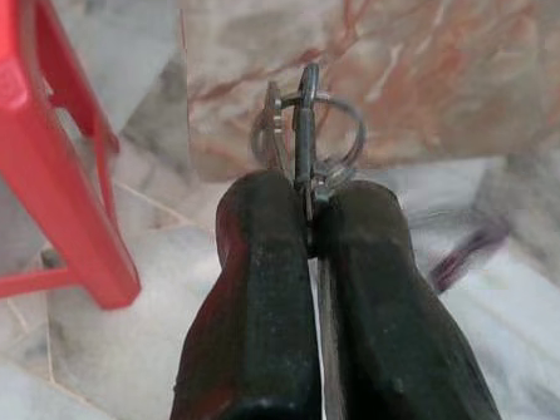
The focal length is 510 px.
How do the spot at pixel 155,118 and the keys at 304,133 compare, which is closer to the camera?
(A) the keys at 304,133 (B) the spot at pixel 155,118
=> A
i need the depth for the spot at pixel 19,169
(A) 11.3 in (B) 19.7 in
=> B
what depth is the spot at pixel 556,204 at
(A) 20.3 in (B) 37.6 in
=> B
Give the depth of the spot at pixel 96,321 relative to the camera.
(A) 31.1 in (B) 3.2 in (C) 6.8 in (D) 14.5 in
=> A
